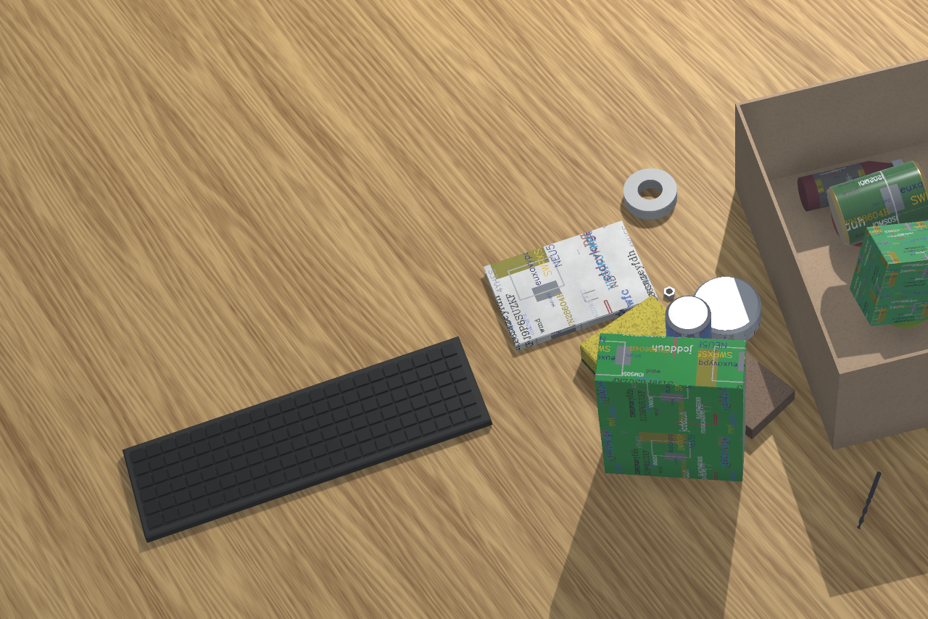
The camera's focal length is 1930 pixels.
[INFO] measured depth of the spot at [415, 390]: 2.3 meters
[INFO] the can near [879, 201] distance from viewpoint: 2.3 meters
[INFO] camera range to the book near [569, 285]: 2.4 meters
[INFO] the spot at [162, 161] distance from lens: 2.6 meters
[INFO] the can near [879, 201] → the spot at [415, 390] length: 0.6 meters
